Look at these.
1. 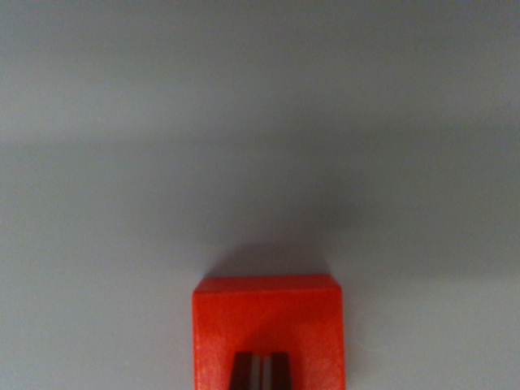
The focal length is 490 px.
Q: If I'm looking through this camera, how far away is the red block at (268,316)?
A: 14.7 cm
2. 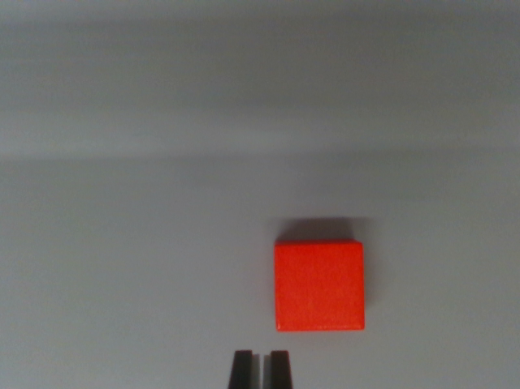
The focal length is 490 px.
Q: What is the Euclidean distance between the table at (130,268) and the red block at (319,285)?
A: 10.2 cm
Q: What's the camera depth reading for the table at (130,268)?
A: 26.9 cm
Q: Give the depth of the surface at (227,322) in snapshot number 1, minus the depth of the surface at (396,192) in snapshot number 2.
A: -12.3 cm
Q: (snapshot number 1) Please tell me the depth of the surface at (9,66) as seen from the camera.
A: 16.1 cm
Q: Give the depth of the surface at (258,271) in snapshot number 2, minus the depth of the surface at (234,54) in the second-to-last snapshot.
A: 10.8 cm
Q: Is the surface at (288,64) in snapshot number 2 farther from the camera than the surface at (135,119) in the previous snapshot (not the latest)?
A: yes
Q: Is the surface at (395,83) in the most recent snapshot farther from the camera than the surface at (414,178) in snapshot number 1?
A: yes
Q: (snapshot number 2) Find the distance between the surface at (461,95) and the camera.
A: 26.9 cm
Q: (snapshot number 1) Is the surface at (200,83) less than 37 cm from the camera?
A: yes
